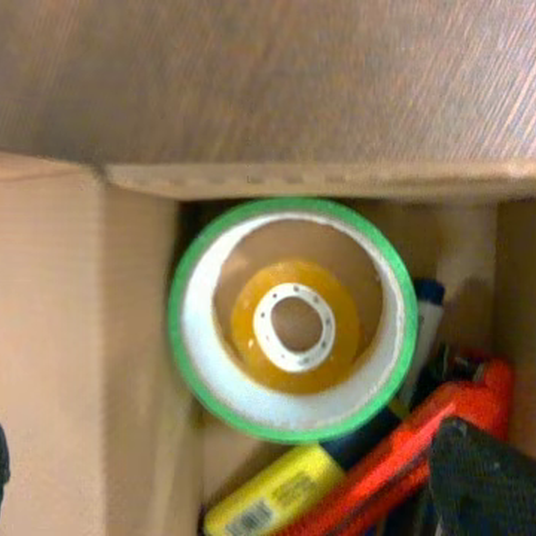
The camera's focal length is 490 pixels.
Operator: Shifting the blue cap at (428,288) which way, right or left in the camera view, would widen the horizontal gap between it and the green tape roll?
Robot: Right
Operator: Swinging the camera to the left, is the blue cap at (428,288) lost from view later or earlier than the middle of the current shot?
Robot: Earlier
